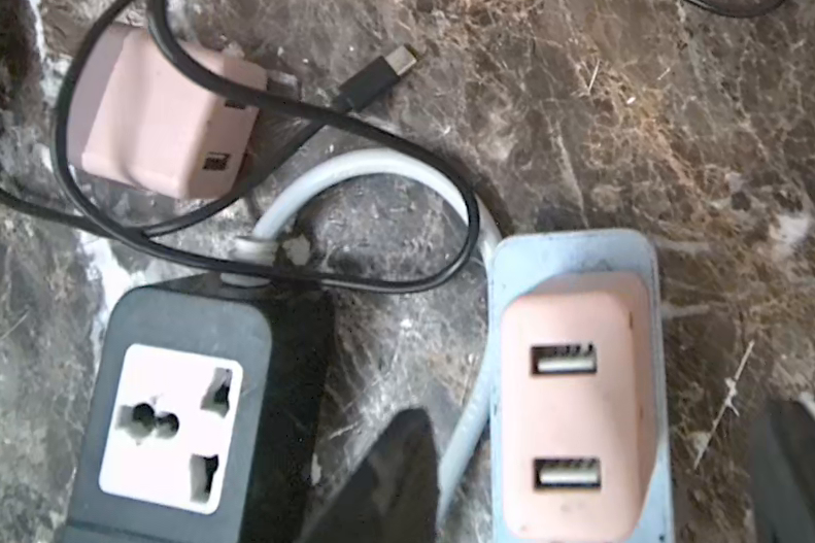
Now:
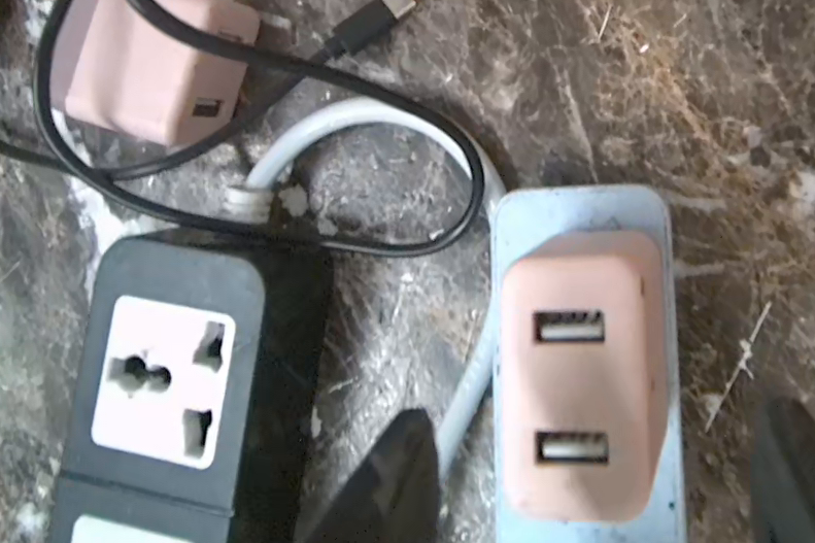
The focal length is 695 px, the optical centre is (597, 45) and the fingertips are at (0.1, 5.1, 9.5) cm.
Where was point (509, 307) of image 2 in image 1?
[507, 342]
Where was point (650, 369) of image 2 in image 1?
[640, 400]
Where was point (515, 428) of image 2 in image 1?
[513, 455]
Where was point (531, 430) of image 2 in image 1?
[528, 457]
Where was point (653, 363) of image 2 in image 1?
[643, 395]
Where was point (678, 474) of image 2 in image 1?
[668, 508]
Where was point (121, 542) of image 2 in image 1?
out of view
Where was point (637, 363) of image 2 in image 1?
[628, 393]
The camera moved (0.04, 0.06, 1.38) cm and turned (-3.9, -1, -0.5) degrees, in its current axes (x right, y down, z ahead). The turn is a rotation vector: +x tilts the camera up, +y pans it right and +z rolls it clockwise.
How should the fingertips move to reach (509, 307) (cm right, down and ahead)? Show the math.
Same point in image 1: (507, 342)
Lens distortion: small, but non-square pixels can throw off triangulation
Estimated depth: about 12.1 cm
Right of the camera: about -1.5 cm
Down from the camera: about 4.3 cm
Offset = (right, down, depth) - fingertips = (-1.5, 4.3, 12.1) - (0.1, 5.1, 9.5) = (-1.6, -0.8, 2.6) cm
Between the fingers? no
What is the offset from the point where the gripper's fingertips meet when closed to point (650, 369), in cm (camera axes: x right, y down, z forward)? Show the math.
Same point in image 1: (640, 400)
Lens distortion: small, but non-square pixels can throw off triangulation
Estimated depth: about 12.1 cm
Right of the camera: about 0.9 cm
Down from the camera: about 5.3 cm
Offset = (right, down, depth) - fingertips = (0.9, 5.3, 12.1) - (0.1, 5.1, 9.5) = (0.8, 0.2, 2.6) cm
Between the fingers? no
